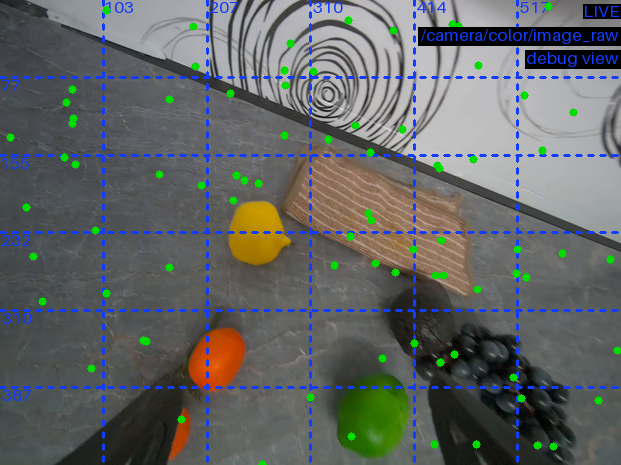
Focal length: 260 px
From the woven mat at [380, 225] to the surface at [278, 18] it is 26.1 cm.
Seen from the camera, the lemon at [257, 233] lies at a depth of 22.3 cm.
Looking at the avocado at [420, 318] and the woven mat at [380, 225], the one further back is the woven mat.
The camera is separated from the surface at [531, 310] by 35.1 cm.
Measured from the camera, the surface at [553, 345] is 33.8 cm away.
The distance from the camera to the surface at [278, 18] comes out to 31.1 cm.
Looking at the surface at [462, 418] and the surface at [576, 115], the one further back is the surface at [576, 115].
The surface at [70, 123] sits 26.1 cm from the camera.
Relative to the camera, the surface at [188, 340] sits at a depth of 21.8 cm.
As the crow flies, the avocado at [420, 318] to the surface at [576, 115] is 33.9 cm.
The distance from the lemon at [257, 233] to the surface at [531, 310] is 37.8 cm.
